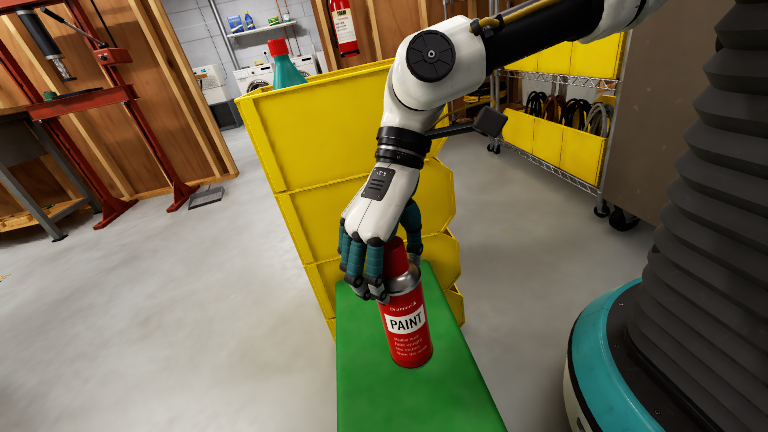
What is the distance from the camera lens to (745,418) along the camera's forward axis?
0.374 m

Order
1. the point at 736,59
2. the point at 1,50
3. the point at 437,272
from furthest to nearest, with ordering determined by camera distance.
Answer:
the point at 1,50, the point at 437,272, the point at 736,59

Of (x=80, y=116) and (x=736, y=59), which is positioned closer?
(x=736, y=59)

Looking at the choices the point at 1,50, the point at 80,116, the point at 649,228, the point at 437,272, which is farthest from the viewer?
the point at 80,116

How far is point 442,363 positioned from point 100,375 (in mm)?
1242

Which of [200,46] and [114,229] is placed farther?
[200,46]

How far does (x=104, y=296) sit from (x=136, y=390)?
2.552 feet

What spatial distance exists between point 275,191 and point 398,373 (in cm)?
41.8

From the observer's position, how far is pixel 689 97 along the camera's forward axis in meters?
0.777

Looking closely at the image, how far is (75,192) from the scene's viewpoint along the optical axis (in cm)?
261.8

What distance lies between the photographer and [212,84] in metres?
4.950

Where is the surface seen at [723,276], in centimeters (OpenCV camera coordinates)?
(40.8, 7.3, 36.3)

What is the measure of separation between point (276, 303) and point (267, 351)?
0.728 ft

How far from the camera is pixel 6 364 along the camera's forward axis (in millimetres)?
1181

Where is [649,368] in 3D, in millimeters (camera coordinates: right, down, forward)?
(438, 252, 498)

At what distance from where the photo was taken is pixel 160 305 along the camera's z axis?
4.328 ft

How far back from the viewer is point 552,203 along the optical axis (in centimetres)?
142.4

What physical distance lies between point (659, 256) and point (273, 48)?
0.746 metres

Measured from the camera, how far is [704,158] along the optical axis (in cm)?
35.4

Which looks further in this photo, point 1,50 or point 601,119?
point 1,50

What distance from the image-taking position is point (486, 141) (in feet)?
7.607

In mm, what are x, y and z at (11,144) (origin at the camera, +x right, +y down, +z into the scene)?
(-2593, -498, 2100)

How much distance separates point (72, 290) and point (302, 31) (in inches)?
195.59
